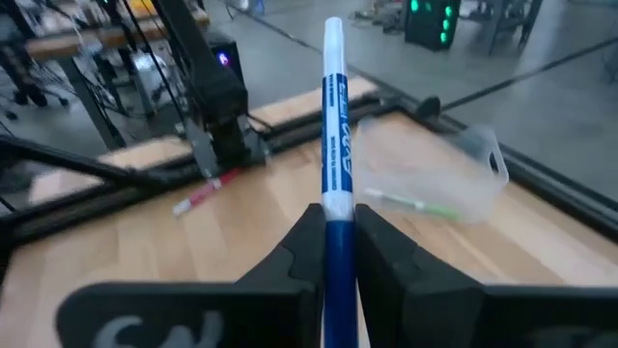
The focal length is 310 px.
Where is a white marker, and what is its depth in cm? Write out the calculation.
Location: (332, 145)
Edges: (322, 182), (351, 182)
Size in the image = 351 - 322 = 29 px
Actual size ≈ 1.1 cm
Distance = focal length · actual size / size in the image = 310 · 1.1 / 29 = 11.8 cm
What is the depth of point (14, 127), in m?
2.574
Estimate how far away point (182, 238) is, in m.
0.459
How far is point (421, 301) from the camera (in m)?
0.052
